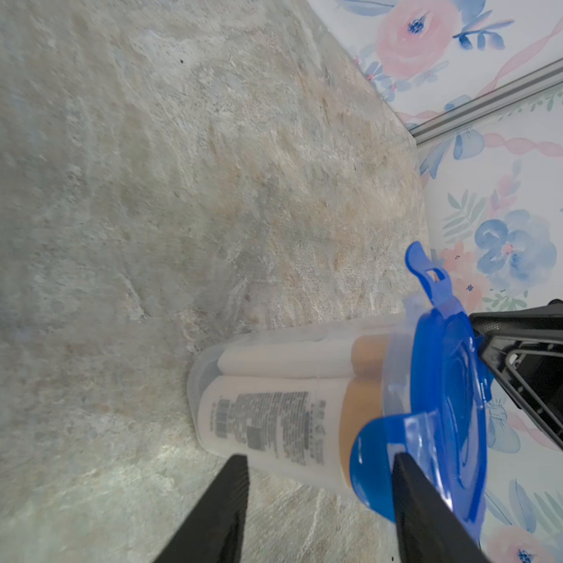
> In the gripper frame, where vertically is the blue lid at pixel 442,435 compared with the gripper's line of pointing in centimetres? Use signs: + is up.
+0.4
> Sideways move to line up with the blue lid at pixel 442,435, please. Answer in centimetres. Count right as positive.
+3.8
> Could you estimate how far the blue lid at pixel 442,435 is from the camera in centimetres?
10.0
